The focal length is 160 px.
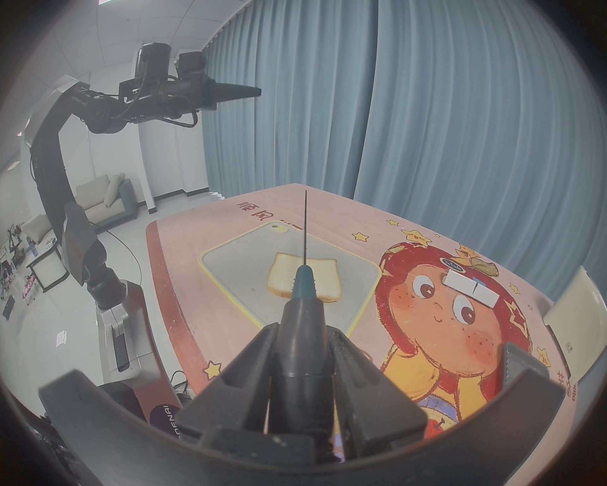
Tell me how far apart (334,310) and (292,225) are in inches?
8.93

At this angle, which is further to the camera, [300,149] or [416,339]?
[300,149]

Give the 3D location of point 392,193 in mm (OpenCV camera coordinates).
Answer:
(526, -292, 872)

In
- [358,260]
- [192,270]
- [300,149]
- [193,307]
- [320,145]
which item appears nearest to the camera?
[193,307]

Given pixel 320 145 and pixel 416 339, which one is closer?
pixel 416 339

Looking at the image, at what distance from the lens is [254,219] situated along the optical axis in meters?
0.383

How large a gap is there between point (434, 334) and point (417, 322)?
29 mm

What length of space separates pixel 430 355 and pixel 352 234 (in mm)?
266

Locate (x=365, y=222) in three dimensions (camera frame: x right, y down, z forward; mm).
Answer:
(163, -52, 412)

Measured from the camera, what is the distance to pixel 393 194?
0.875m

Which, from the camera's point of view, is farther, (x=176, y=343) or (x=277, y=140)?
(x=277, y=140)

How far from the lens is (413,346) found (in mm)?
149

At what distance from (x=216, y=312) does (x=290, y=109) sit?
4.812ft

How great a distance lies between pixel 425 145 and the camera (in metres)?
0.670

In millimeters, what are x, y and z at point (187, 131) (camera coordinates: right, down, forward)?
(-2074, -1991, 2209)

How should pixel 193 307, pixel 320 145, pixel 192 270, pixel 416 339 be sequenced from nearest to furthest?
pixel 416 339 < pixel 193 307 < pixel 192 270 < pixel 320 145

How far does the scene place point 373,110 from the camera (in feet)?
2.350

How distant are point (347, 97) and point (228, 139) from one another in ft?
5.667

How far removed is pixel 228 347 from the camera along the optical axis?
14.3 centimetres

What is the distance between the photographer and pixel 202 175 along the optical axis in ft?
9.098

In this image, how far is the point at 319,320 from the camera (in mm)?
80

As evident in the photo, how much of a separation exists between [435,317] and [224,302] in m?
0.286

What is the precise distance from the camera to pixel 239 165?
6.206 feet
